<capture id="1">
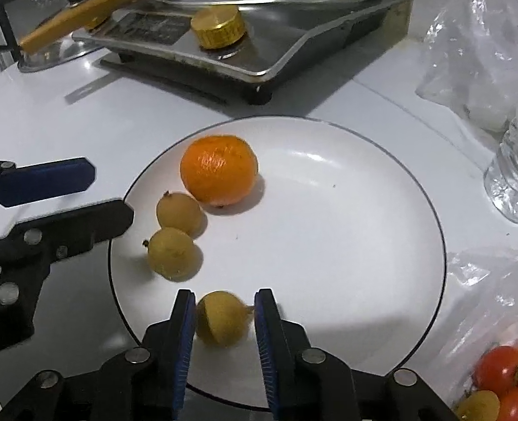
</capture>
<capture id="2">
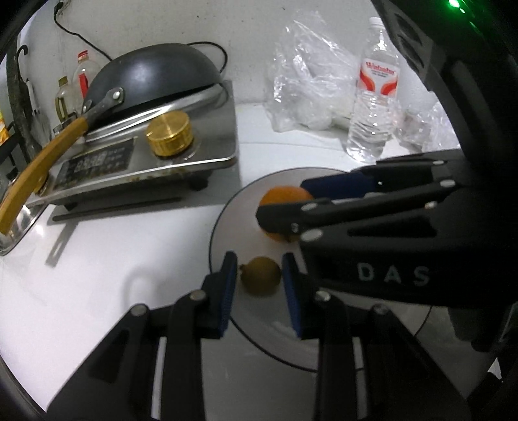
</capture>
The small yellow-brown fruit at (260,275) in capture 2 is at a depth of 10.9 cm.
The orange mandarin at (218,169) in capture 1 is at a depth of 15.8 cm.
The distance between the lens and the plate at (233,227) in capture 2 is 14.7 cm.
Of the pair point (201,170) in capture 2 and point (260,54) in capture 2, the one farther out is point (260,54) in capture 2.
